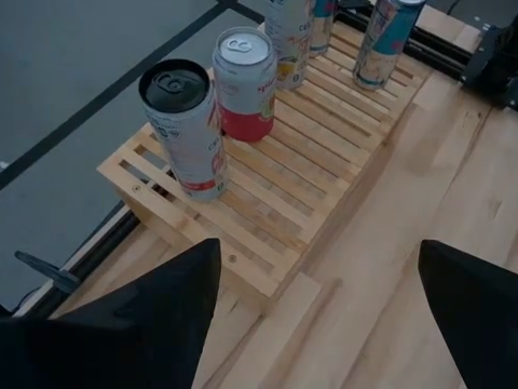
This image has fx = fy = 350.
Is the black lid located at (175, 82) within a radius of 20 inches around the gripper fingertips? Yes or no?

yes

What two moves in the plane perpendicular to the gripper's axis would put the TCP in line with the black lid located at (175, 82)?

4.1 inches to the left / 1.9 inches up

